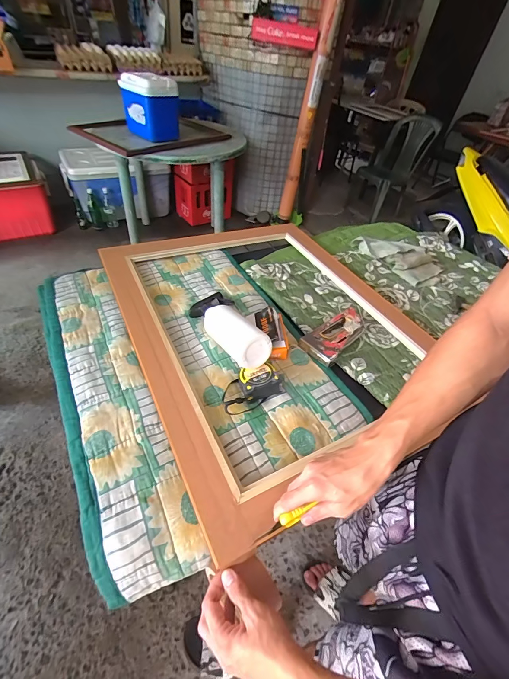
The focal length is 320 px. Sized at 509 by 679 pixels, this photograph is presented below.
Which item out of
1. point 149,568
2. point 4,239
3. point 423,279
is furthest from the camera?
point 4,239

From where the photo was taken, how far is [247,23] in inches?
79.51

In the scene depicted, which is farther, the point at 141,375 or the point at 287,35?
the point at 287,35

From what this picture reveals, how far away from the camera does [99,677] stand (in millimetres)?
820

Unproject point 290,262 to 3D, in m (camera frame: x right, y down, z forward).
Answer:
(0.101, -0.219, 0.905)

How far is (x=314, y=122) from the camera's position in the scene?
2.29m

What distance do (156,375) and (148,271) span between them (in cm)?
35.6

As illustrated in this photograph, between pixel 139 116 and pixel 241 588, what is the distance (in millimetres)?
2203

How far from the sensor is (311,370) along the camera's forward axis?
0.61 meters

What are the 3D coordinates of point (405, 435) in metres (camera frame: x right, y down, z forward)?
(0.173, 0.110, 0.363)

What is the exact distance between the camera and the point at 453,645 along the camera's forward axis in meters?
0.30

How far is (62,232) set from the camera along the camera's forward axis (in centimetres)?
238.0

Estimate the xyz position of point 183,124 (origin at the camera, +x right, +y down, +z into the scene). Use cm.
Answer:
(-46.3, -139.8, 207.5)

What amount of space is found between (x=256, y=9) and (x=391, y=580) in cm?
278.4

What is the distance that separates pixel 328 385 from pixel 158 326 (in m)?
0.35

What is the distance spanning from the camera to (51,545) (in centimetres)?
100.8

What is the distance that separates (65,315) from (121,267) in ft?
0.60

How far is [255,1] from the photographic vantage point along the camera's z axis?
1914mm

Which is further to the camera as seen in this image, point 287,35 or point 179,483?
point 287,35

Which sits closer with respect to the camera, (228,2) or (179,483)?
(179,483)

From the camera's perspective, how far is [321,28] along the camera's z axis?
6.196 ft

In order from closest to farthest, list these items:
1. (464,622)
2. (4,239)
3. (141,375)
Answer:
(464,622)
(141,375)
(4,239)

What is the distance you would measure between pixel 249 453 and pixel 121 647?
2.748 feet
